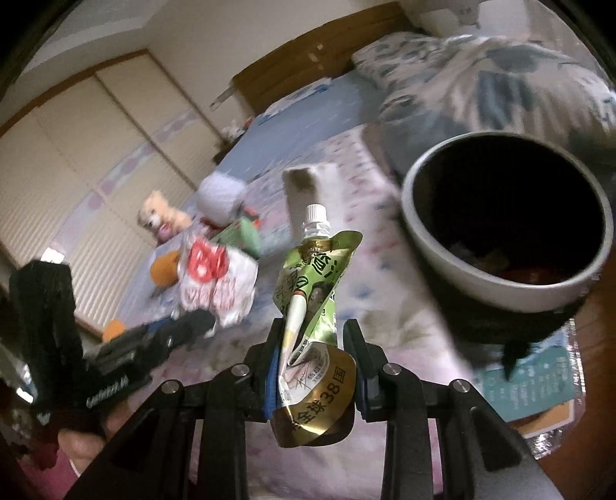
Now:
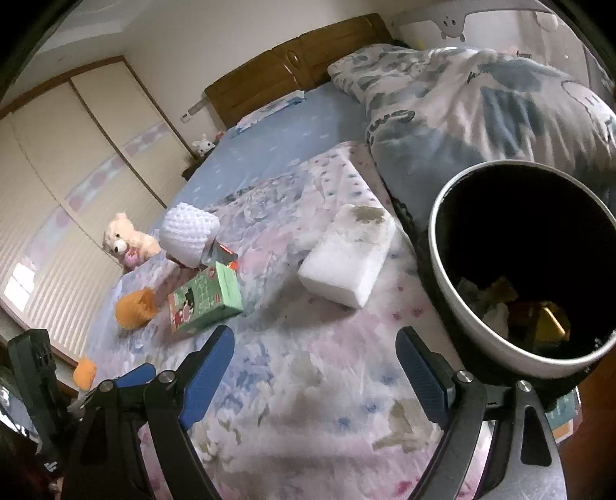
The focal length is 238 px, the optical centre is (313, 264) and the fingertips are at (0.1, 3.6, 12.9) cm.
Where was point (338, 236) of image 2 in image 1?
[340, 196]
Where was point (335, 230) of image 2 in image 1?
[338, 192]
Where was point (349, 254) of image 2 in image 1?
[345, 209]
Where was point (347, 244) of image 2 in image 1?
[346, 201]
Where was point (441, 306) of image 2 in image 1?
[412, 242]
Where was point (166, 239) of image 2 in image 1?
[202, 201]
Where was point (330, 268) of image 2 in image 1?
[331, 219]
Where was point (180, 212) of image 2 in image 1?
[214, 178]
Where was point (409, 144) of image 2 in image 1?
[408, 123]
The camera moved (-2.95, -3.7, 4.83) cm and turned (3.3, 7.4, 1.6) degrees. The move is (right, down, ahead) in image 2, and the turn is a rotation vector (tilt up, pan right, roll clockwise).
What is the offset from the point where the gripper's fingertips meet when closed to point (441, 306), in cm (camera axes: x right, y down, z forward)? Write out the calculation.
Match in image 1: (412, 242)
Lens distortion: too large to triangulate
Estimated depth: about 13.9 cm
Right of the camera: about 8.4 cm
Down from the camera: about 2.8 cm
From the fingertips = (right, down, depth) - fingertips = (8.4, 2.8, 13.9) - (0.1, 3.6, 12.9) = (8.3, -0.8, 1.0) cm
Between the fingers? no
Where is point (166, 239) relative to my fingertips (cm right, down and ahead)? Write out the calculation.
Match in image 1: (202, 201)
Lens distortion: too large to triangulate
Estimated depth: about 21.7 cm
Right of the camera: about -15.6 cm
Down from the camera: about -2.6 cm
From the fingertips = (right, down, depth) - fingertips = (-15.6, -2.6, 21.7) - (0.1, 3.6, 12.9) = (-15.7, -6.2, 8.8) cm
Between the fingers? no
